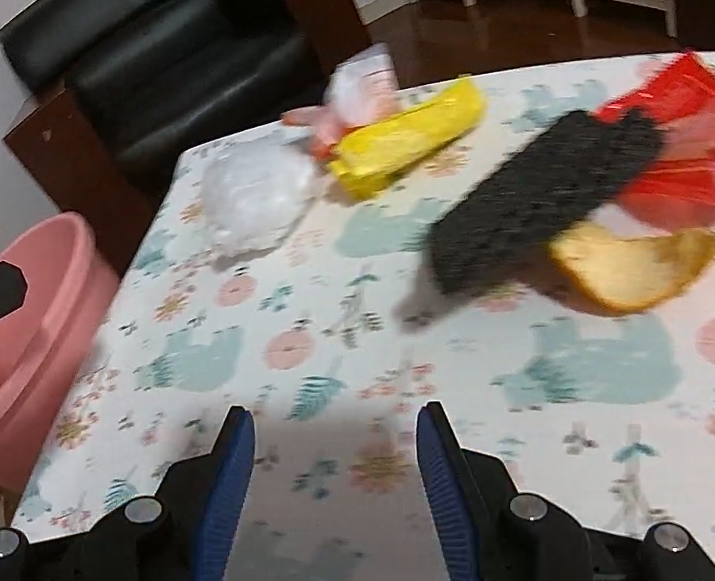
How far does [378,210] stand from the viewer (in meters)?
0.254

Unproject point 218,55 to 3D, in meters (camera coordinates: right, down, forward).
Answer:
(-0.371, -0.638, 1.177)

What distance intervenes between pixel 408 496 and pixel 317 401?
5.7 centimetres

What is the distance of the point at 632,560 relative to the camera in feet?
0.220

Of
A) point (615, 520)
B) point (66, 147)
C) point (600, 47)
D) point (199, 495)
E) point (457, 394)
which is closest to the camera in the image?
point (199, 495)

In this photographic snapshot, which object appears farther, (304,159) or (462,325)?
(304,159)

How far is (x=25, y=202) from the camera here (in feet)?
4.940

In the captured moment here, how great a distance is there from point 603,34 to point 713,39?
37.9 cm

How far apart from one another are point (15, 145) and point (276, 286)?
3.154 ft

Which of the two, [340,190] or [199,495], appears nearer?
[199,495]

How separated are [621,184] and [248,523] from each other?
0.592ft

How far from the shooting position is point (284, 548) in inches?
6.12

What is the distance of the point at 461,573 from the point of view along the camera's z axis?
0.074m

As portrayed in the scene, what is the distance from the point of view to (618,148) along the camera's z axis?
14.8 centimetres

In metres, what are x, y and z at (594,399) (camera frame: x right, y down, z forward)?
(0.081, 0.037, 0.150)

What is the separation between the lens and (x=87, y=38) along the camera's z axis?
3.914 ft

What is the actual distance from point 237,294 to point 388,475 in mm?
134

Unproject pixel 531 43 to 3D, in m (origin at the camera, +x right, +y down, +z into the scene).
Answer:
(0.549, -0.770, 1.320)

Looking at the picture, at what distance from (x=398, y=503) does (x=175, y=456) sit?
106mm

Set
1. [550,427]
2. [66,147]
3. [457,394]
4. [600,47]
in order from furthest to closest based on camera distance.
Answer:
[600,47] → [66,147] → [457,394] → [550,427]

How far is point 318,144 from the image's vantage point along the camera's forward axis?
0.873ft

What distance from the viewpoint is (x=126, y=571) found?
2.31 inches

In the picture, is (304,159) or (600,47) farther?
(600,47)
